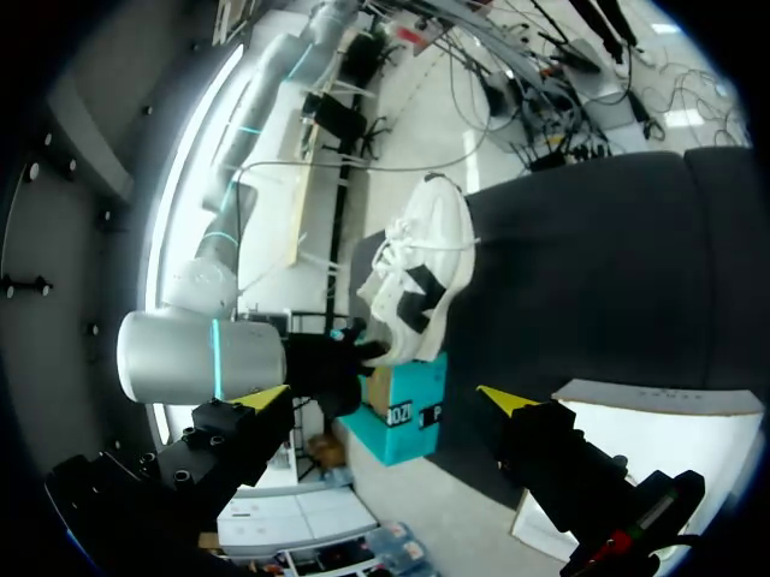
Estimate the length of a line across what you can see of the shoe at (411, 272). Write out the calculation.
True size ≈ 12.2 cm
Edge pixels: (374, 256), (457, 292)
Size in the image = √((457 - 374)² + (292 - 256)²) = 90 px
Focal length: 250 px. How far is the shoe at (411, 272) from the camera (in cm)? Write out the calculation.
Distance = focal length · true size / size in the image = 250 · 12.2 / 90 = 33.9 cm
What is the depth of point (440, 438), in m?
0.573
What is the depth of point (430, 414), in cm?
56.5
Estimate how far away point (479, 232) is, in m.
0.533
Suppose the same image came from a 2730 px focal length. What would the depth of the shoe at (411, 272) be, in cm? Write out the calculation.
Distance = focal length · true size / size in the image = 2730 · 12.2 / 90 = 370.1 cm
